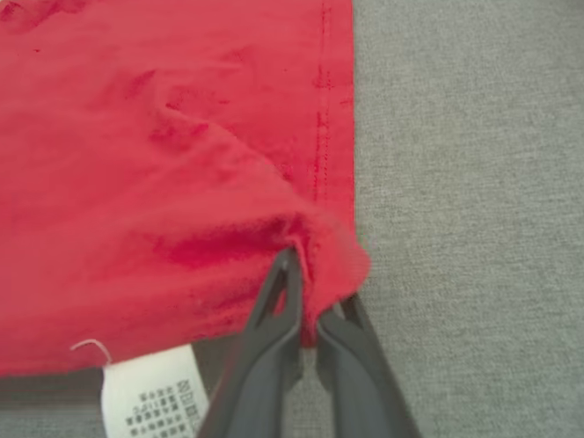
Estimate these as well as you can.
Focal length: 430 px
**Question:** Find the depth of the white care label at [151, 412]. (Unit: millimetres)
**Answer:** It's roughly 107 millimetres from the lens.

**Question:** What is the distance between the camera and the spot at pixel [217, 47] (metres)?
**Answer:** The depth is 0.250 metres.

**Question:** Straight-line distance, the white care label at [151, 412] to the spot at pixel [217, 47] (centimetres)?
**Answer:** Straight line: 20.4 centimetres.

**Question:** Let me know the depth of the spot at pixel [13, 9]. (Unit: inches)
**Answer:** Somewhere near 13.1 inches.

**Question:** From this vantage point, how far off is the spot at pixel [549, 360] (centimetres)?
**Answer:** It's 13.8 centimetres away.

